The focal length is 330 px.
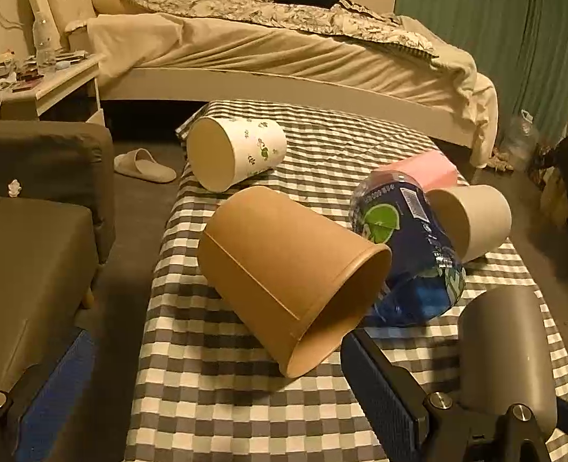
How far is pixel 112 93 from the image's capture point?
1.122 metres

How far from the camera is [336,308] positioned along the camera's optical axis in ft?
0.708

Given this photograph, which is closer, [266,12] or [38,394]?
[38,394]

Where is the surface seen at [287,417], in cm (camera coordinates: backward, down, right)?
(-16.3, 10.3, 0.6)

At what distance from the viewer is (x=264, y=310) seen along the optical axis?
0.154m

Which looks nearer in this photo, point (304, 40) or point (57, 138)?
point (57, 138)

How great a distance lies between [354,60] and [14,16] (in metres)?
1.358

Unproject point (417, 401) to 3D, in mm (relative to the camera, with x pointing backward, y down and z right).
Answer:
(-75, 44, 38)

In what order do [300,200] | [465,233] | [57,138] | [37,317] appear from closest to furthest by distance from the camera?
[465,233]
[300,200]
[37,317]
[57,138]

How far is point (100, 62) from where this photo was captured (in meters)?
1.016

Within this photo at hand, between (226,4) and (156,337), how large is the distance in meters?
1.432

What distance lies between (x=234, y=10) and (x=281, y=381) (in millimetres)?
1393

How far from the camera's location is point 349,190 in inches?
13.96

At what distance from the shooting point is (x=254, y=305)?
15.9 cm

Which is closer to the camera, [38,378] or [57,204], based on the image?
[38,378]

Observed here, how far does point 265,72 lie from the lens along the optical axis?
3.830 feet

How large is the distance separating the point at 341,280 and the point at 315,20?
4.303ft

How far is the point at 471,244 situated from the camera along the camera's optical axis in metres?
0.244

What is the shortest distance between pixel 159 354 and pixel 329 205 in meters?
0.214

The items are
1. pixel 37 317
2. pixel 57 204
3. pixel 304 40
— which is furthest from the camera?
pixel 304 40

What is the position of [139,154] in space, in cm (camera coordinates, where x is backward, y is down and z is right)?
(-122.0, -31.6, -57.3)

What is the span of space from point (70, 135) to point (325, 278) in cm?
59.0

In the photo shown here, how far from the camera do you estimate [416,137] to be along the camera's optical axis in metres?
0.538
